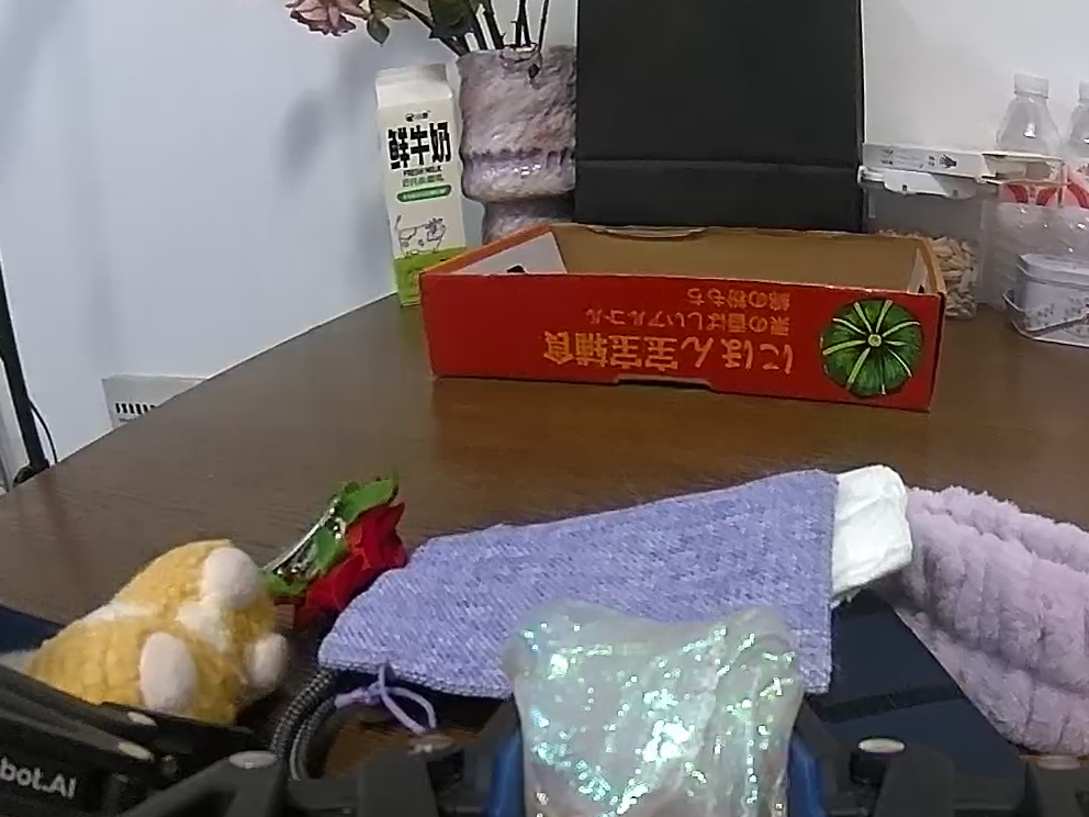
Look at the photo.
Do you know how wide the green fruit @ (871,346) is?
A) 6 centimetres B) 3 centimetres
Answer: A
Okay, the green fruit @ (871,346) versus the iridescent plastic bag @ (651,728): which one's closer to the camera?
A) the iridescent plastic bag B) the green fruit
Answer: A
